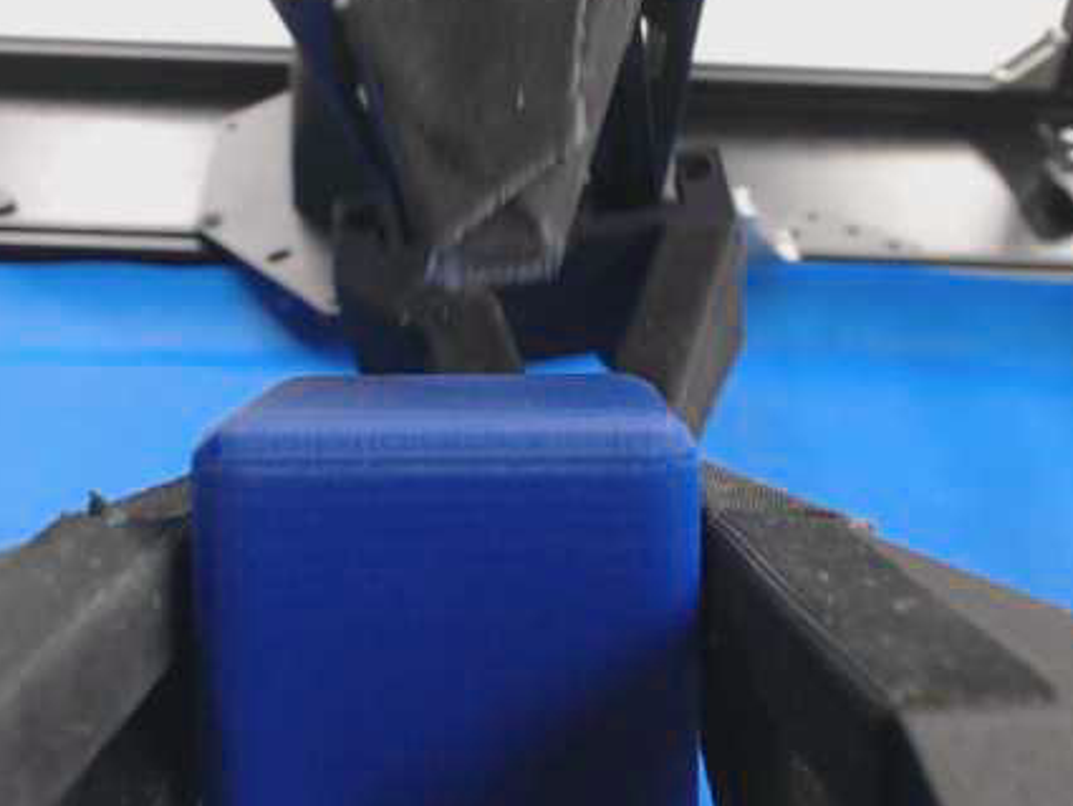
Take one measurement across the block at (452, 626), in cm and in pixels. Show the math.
True size ≈ 4.6 cm
Endpoints: (193, 629), (698, 625)
Size in pixels = √((698 - 193)² + (629 - 625)²) = 505 px
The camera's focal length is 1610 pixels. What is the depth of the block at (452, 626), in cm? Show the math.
Depth = focal length × true size / size in pixels = 1610 × 4.6 / 505 = 14.7 cm
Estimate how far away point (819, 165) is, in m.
0.77
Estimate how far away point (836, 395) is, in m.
0.63
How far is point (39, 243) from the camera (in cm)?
66.3
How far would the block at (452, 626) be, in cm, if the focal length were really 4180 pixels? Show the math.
Depth = focal length × true size / size in pixels = 4180 × 4.6 / 505 = 38.1 cm
